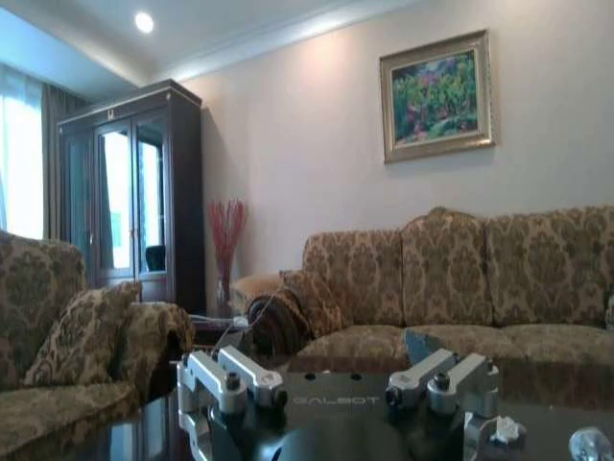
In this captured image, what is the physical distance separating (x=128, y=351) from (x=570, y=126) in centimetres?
285.3

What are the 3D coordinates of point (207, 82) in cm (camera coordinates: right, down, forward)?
(-107.1, -119.4, 322.8)

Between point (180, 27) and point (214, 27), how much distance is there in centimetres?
31.4

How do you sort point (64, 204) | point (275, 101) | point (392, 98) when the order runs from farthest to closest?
point (64, 204) > point (275, 101) > point (392, 98)

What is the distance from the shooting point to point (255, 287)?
7.630 ft

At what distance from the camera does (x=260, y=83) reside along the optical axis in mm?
2991

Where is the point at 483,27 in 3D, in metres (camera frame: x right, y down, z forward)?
(1.284, -1.164, 2.315)

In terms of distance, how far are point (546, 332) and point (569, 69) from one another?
1.461 m

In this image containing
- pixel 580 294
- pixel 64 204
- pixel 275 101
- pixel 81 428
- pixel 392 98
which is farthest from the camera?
pixel 64 204

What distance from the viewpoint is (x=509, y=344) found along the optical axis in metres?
1.446

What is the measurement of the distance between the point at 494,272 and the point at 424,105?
1093mm

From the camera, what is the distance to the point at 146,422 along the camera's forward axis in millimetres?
744

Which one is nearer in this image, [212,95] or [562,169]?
[562,169]

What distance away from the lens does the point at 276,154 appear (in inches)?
113.95

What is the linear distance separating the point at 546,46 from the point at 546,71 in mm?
131

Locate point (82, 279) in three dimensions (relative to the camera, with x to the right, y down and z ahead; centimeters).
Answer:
(-128.5, 18.6, 173.5)

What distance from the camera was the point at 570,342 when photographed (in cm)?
137.3

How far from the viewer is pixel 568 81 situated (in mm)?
2115

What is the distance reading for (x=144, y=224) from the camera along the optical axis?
290.8 centimetres

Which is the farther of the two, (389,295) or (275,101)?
(275,101)

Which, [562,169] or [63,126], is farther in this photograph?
[63,126]

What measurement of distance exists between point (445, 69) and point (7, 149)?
4113mm

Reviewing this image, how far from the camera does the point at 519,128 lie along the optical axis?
2.214 meters
